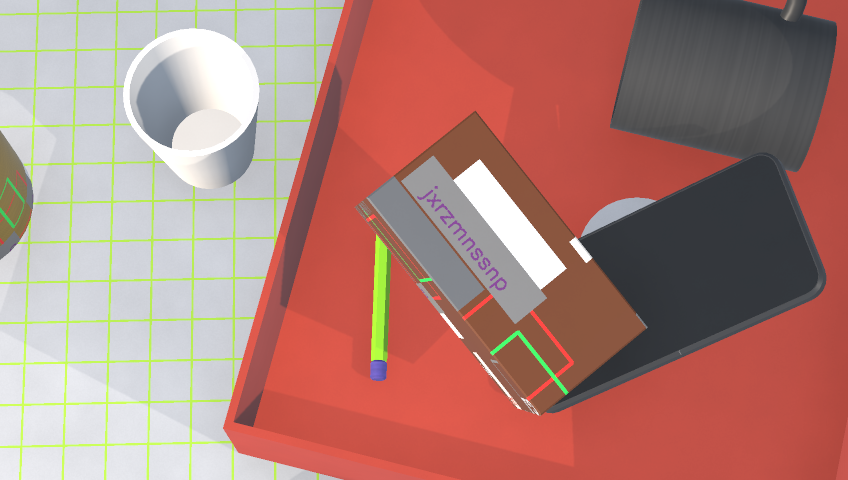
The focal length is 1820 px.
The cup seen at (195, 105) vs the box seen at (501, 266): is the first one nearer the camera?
no
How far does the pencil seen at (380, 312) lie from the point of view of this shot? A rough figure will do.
931 mm from the camera.
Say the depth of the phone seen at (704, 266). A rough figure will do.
Its depth is about 881 mm.
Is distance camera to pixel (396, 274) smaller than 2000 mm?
yes
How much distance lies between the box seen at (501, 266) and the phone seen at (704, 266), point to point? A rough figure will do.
Approximately 120 mm.
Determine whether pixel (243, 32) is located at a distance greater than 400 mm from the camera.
yes
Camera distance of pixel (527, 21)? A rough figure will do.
It's 982 mm away.
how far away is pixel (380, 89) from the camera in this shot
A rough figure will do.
About 971 mm.
